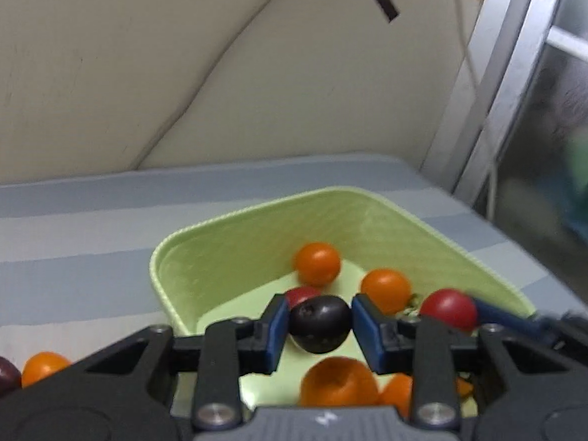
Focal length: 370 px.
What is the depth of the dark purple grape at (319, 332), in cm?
13.6
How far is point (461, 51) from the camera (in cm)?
47.6
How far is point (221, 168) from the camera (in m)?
0.38
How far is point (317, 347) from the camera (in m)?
0.13
